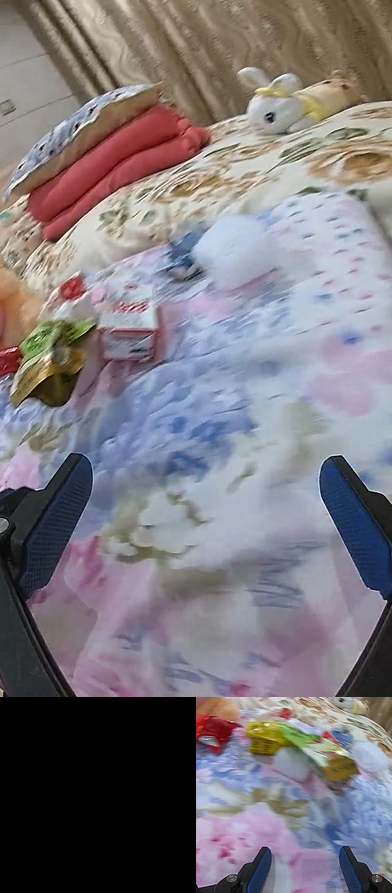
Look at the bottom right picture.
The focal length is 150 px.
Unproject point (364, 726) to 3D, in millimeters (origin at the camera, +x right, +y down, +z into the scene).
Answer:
(275, -284, 522)

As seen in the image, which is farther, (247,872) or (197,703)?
(197,703)

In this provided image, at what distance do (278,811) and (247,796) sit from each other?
37 millimetres

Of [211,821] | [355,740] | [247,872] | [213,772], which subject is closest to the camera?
[247,872]

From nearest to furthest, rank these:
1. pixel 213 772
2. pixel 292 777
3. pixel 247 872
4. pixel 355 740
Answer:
1. pixel 247 872
2. pixel 213 772
3. pixel 292 777
4. pixel 355 740

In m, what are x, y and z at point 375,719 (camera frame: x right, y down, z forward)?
(0.795, -0.793, 1.240)

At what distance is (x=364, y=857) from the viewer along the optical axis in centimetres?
14.3

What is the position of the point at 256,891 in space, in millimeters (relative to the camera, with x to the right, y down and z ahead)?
(-23, 56, 75)

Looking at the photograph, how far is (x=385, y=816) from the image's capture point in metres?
0.21

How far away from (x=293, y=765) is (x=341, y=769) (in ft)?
0.23

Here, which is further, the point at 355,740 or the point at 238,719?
the point at 355,740

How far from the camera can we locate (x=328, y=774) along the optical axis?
0.13 meters

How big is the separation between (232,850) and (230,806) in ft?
0.15

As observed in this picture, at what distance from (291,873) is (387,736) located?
804 millimetres

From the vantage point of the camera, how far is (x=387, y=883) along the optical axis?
6.1cm

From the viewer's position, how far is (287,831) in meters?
0.14

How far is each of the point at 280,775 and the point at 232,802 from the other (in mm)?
77

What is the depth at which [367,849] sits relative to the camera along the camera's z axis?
152 millimetres

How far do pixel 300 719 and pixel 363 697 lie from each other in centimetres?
115.5

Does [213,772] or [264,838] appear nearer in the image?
[264,838]

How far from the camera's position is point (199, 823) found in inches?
4.68

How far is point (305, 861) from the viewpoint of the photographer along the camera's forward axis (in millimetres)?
125

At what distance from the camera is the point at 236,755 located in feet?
0.67
